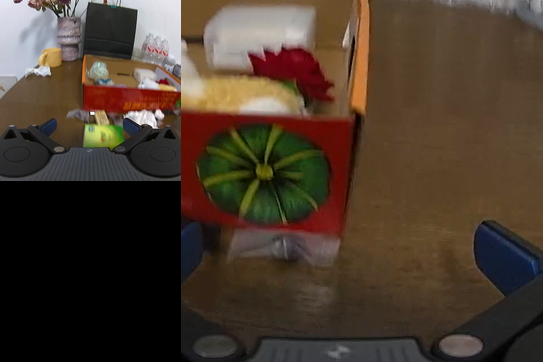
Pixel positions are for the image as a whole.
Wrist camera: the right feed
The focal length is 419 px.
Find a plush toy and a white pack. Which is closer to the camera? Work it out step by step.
Plush toy: at (205, 85), depth ≈ 20.5 cm
White pack: at (260, 28), depth ≈ 31.7 cm
Compare the depths: 20.5 < 31.7
Closer to the camera: plush toy
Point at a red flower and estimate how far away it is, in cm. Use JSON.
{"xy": [292, 71], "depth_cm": 24.9}
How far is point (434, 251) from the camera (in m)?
0.196
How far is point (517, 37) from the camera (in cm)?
46.5
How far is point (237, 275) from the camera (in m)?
0.177
